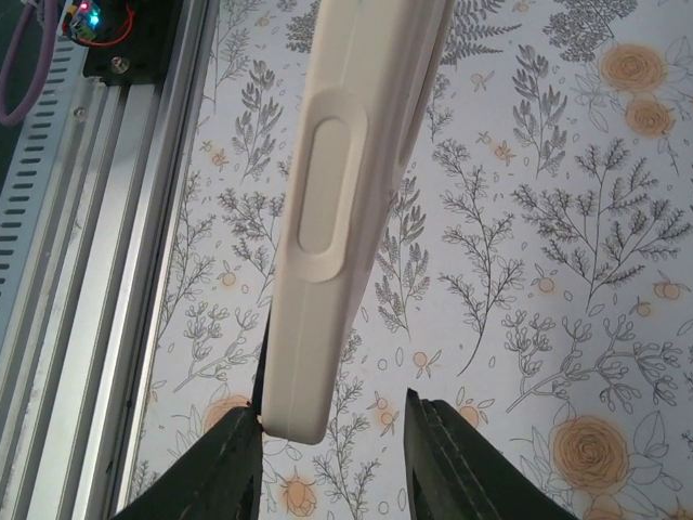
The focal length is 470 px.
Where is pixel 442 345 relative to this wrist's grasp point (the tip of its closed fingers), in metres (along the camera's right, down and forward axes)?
(0.059, 0.017, 0.187)

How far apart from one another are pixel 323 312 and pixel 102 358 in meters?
0.293

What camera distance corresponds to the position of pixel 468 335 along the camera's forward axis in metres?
0.282

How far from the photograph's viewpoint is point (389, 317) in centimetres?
29.1

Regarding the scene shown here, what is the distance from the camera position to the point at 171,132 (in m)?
0.357

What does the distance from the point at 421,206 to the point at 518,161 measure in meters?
0.072

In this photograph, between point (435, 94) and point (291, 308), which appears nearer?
point (291, 308)

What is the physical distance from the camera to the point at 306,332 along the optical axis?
72 millimetres

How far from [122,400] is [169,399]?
1.27 inches

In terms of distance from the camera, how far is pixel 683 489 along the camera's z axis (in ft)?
0.798

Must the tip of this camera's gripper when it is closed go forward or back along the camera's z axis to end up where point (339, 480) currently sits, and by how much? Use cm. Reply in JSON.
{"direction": "forward", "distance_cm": 16.9}

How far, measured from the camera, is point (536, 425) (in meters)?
0.261

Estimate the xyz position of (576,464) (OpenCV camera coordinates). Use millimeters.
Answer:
(125, 111, 253)

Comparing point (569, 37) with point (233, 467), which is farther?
point (569, 37)

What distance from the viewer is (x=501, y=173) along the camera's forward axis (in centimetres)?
31.4

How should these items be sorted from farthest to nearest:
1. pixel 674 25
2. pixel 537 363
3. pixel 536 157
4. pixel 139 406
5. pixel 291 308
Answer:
pixel 674 25
pixel 536 157
pixel 139 406
pixel 537 363
pixel 291 308

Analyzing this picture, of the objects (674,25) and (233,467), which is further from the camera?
(674,25)

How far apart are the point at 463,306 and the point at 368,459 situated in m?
0.107

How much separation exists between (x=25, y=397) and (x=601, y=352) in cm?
36.3

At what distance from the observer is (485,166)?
1.041ft

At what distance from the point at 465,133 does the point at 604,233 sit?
0.111 metres

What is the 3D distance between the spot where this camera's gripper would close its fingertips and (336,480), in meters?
0.193

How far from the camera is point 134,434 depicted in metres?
0.287

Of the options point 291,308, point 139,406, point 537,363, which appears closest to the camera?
point 291,308

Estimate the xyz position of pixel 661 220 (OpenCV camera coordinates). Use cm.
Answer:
(19.4, -2.4, 29.1)

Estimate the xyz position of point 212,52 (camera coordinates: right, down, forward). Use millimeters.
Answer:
(-111, -172, 382)

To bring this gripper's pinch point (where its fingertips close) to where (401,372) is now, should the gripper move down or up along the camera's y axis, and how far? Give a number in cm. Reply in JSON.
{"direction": "down", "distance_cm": 3.3}
